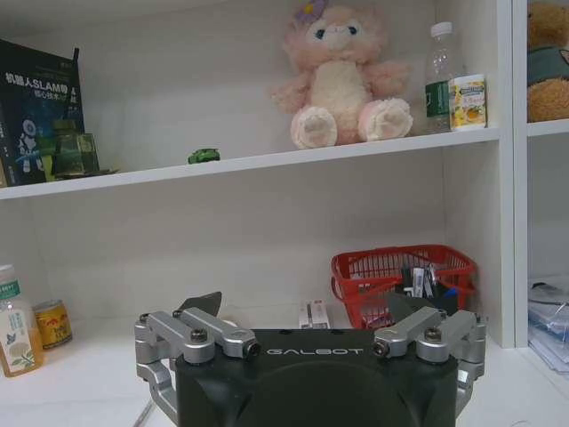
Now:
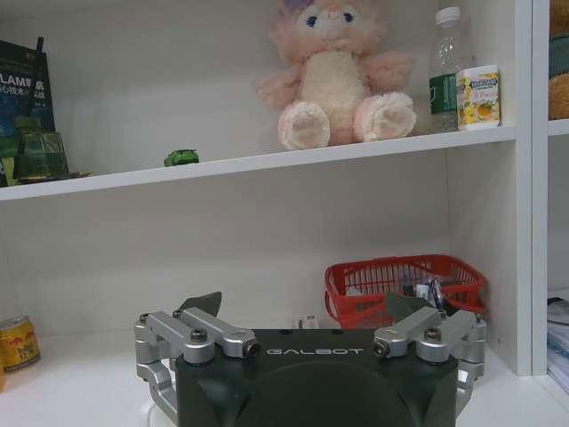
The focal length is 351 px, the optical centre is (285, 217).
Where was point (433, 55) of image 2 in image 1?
[428, 65]
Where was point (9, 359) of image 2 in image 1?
[45, 338]
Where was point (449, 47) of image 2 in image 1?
[442, 57]
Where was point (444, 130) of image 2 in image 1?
[437, 131]
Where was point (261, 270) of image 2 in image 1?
[272, 259]
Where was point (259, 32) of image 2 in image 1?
[271, 42]
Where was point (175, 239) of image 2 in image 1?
[193, 231]
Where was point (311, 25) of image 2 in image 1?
[320, 37]
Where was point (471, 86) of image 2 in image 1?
[461, 93]
